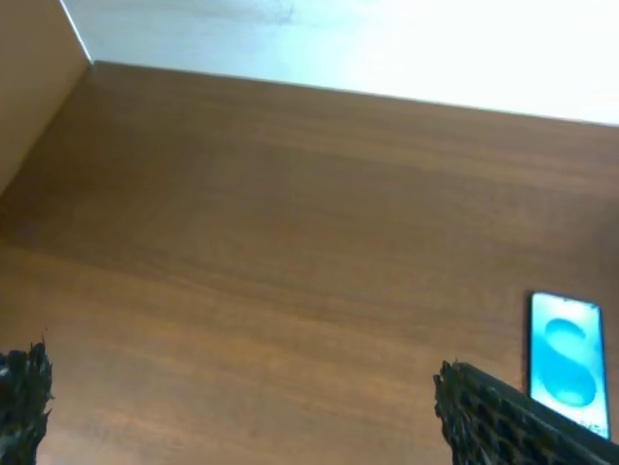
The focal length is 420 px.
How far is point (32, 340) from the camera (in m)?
0.55
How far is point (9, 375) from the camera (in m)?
0.08
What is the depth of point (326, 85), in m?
0.74
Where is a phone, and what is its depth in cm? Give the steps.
Pixel: (568, 370)
Endpoints: (529, 368), (604, 363)
Apparent span = sqrt((604 - 529)**2 + (368 - 363)**2) = 75 px
Real span ~ 8.3 cm
Distance = focal length * real span / apparent span = 420 * 8.3 / 75 = 46.5 cm
